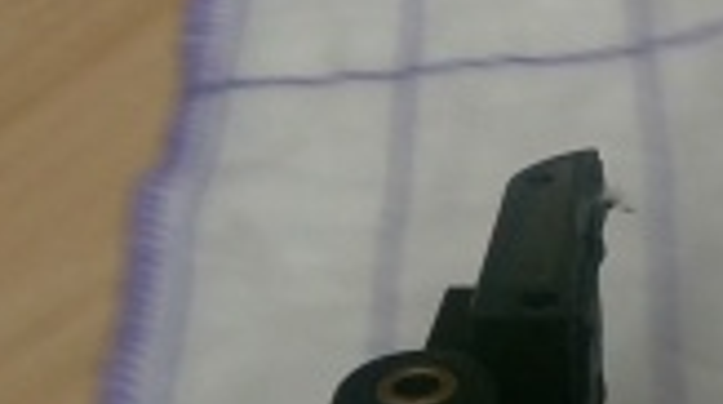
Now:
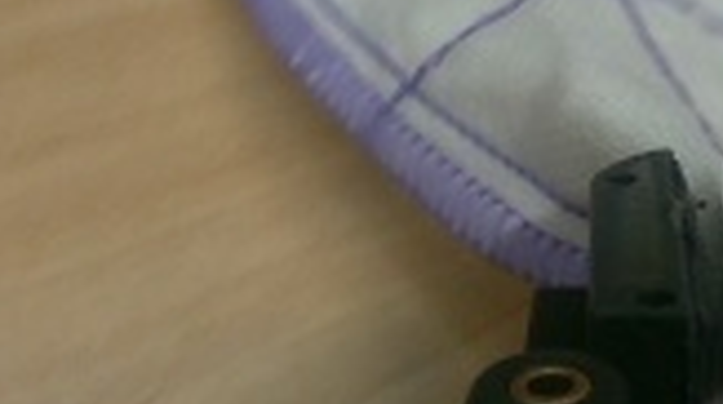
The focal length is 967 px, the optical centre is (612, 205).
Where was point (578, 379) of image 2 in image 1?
on the gripper
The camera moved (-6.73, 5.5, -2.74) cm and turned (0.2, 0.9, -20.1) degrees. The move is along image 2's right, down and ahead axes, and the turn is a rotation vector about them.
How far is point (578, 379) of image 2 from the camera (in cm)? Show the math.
In image 1: it moves with the camera, so can't triangulate
Depth by eye ~ 7.3 cm
